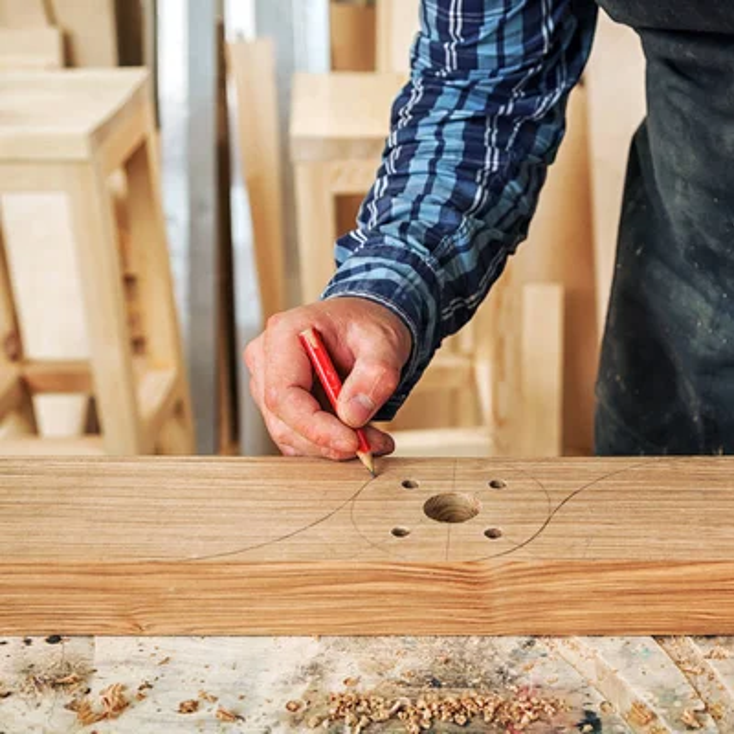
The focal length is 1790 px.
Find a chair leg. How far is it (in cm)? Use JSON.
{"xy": [107, 312], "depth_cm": 192.3}
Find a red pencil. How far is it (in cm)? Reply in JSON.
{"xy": [333, 386], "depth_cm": 120.5}
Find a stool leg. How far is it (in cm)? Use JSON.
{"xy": [156, 289], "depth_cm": 214.5}
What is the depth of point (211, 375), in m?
2.419
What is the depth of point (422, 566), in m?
1.105
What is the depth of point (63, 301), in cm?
232.9
